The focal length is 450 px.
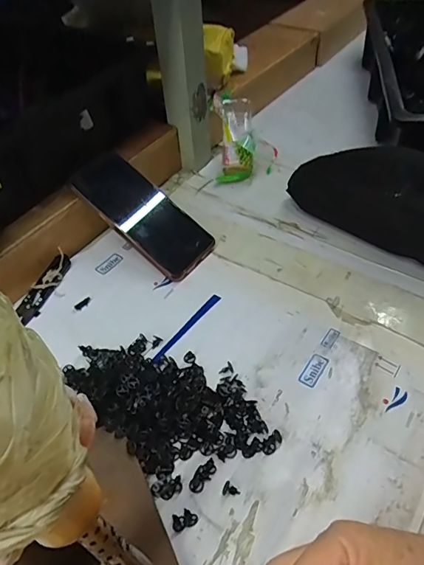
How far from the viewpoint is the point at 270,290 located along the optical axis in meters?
0.48

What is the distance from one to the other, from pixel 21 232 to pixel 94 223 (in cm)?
8.9

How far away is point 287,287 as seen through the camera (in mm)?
477

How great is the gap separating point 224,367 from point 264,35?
727 millimetres

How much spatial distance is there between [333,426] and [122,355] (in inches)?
7.62

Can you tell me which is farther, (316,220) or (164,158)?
(164,158)

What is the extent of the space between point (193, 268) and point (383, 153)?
0.787 ft

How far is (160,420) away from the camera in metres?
0.36

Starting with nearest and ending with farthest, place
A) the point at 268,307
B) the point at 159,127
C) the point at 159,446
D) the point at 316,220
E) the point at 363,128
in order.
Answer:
the point at 159,446
the point at 268,307
the point at 316,220
the point at 159,127
the point at 363,128

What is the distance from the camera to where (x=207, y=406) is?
375 mm

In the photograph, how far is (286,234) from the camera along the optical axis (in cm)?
53.3

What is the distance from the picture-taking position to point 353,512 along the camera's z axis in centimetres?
32.7

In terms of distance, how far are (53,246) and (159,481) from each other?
284 millimetres

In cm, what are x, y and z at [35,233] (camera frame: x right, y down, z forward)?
(-18.6, -5.2, 47.5)

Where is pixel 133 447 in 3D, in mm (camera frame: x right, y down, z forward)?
(-61, 127, 350)

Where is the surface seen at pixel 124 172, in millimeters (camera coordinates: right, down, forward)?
(-103, -131, 535)

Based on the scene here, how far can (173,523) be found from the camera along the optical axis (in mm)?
325

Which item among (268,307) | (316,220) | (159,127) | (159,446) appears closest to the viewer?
(159,446)

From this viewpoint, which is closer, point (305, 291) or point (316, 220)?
point (305, 291)

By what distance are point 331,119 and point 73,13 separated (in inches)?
21.88

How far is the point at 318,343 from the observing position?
423 mm

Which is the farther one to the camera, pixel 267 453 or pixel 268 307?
pixel 268 307
